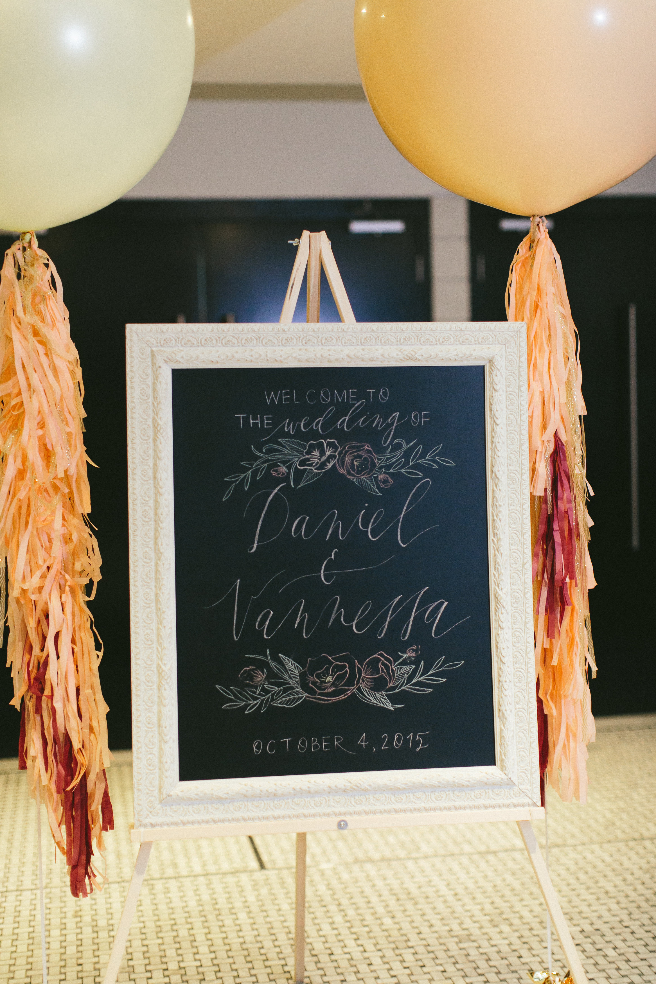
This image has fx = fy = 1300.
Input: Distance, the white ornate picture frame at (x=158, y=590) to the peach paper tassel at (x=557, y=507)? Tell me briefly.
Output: Roughly 2.1 feet.
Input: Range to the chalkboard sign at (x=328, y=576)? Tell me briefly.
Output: It's about 6.4 feet away.
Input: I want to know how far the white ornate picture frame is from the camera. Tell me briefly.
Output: I'd estimate 6.2 feet.
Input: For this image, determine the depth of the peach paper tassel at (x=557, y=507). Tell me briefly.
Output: Depth: 6.8 feet.
